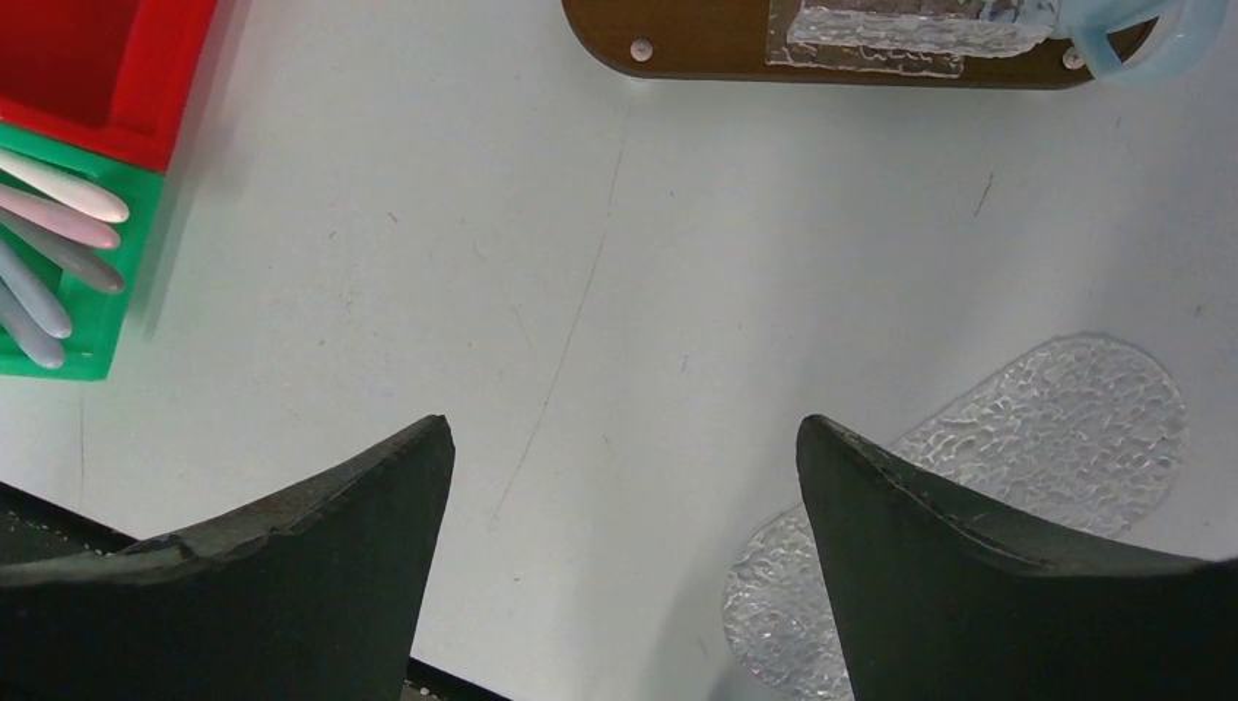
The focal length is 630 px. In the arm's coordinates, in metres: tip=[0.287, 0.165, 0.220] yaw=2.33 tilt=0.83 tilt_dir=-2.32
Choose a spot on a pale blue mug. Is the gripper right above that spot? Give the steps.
Pale blue mug: pixel (1162, 62)
Spot straight below the gripper: (646, 360)
Error right in the picture ~ 0.196 m
Error up in the picture ~ 0.121 m
Picture right, in the arm's axes = (cos(yaw), sin(yaw)) = (cos(2.33), sin(2.33)) = (-0.688, 0.725)
Picture up, in the arm's axes = (-sin(yaw), cos(yaw)) = (-0.725, -0.688)
Move = error right * picture right + error up * picture up = 0.196 * (-0.688, 0.725) + 0.121 * (-0.725, -0.688) = (-0.223, 0.059) m
New position = tip + move = (0.287, 0.165) + (-0.223, 0.059) = (0.064, 0.224) m
Length of the move = sqrt((-0.223)**2 + 0.059**2) = 0.231 m
Lined up (within 0.02 m)? 0.231 >= 0.02, so no
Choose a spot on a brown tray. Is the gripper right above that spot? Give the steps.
Brown tray: pixel (702, 32)
Spot straight below the gripper: (646, 360)
Error right in the picture ~ 0.029 m
Error up in the picture ~ 0.171 m
Picture right, in the arm's axes = (cos(yaw), sin(yaw)) = (cos(2.33), sin(2.33)) = (-0.688, 0.725)
Picture up, in the arm's axes = (-sin(yaw), cos(yaw)) = (-0.725, -0.688)
Move = error right * picture right + error up * picture up = 0.029 * (-0.688, 0.725) + 0.171 * (-0.725, -0.688) = (-0.144, -0.097) m
New position = tip + move = (0.287, 0.165) + (-0.144, -0.097) = (0.143, 0.068) m
Length of the move = sqrt((-0.144)**2 + (-0.097)**2) = 0.174 m
Lined up (within 0.02 m)? 0.174 >= 0.02, so no
